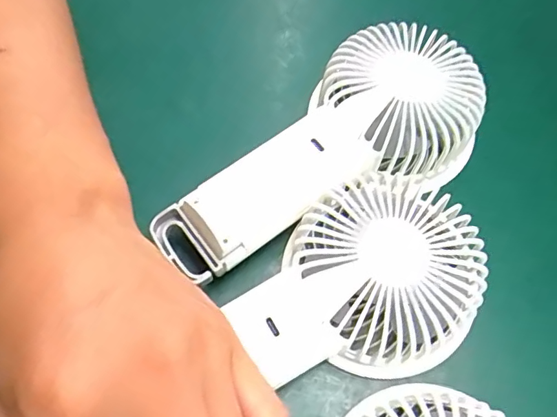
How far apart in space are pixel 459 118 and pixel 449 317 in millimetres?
93

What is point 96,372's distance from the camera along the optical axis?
13.5 cm

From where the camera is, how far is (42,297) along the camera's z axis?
0.157 meters

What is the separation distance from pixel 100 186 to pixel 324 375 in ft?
0.415

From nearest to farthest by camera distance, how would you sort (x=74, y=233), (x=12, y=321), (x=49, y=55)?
(x=12, y=321)
(x=74, y=233)
(x=49, y=55)

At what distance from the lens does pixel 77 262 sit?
0.171 meters

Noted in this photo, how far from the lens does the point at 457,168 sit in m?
0.271

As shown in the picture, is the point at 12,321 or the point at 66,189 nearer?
the point at 12,321

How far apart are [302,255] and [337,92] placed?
8.9cm

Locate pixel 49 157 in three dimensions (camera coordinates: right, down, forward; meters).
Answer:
(-0.088, -0.020, 0.194)

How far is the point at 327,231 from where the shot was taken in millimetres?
210

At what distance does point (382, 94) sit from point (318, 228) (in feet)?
0.259

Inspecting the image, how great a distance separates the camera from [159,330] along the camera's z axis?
5.92 inches

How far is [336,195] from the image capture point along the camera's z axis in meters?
0.215

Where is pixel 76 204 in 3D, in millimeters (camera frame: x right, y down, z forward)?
(-76, -1, 190)

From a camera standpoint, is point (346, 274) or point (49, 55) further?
point (49, 55)

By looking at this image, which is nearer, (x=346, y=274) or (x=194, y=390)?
(x=194, y=390)

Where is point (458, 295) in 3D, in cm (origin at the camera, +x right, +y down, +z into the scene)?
(7.1, 3.4, 20.0)

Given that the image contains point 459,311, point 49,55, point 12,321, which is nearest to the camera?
point 12,321

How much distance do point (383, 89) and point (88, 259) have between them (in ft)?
0.509

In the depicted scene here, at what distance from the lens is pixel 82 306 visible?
151 millimetres

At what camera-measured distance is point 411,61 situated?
24.8 centimetres

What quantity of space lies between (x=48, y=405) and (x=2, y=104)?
4.88 inches
